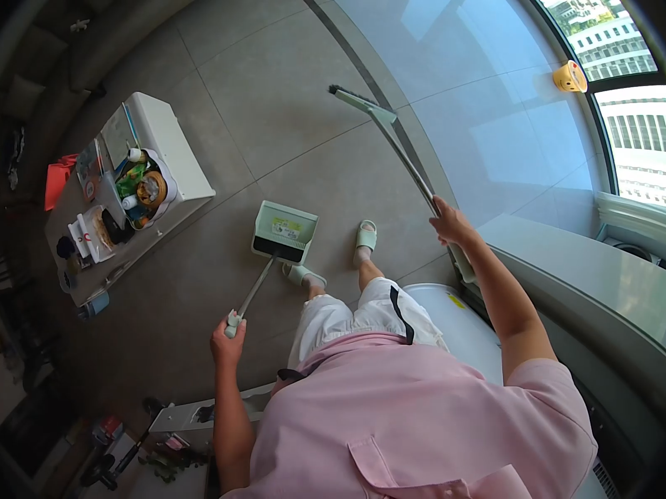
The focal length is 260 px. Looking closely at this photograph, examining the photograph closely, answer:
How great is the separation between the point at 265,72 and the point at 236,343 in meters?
1.19

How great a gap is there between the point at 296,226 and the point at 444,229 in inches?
31.80

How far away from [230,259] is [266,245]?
255 mm

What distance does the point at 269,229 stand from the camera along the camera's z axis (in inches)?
45.56

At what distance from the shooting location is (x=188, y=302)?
131.6 cm

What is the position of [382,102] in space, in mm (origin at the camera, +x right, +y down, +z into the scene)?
(240, -699, 1055)

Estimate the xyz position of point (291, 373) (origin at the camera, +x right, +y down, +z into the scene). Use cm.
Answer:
(-6.7, 20.5, 38.4)

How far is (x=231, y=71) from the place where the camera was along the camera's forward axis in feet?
3.27

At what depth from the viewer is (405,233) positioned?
4.129 ft

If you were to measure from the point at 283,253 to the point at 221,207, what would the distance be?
1.322 feet

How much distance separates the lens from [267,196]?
1195 mm

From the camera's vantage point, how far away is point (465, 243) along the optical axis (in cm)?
42.3

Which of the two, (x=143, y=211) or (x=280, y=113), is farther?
(x=280, y=113)

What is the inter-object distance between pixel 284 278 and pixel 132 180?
2.785 ft

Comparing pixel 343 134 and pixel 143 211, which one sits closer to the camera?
pixel 143 211

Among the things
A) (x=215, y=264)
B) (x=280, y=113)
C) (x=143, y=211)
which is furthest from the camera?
(x=215, y=264)

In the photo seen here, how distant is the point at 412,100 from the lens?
1122 mm

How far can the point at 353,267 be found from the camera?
1.26 meters

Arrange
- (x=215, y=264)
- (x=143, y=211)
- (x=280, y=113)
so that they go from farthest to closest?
(x=215, y=264) > (x=280, y=113) > (x=143, y=211)

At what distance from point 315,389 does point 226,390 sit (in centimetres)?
27.3

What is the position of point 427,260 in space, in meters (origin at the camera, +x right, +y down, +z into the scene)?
(0.496, 0.056, 1.276)

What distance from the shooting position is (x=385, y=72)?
1.04m

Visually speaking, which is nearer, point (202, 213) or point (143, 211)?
point (143, 211)
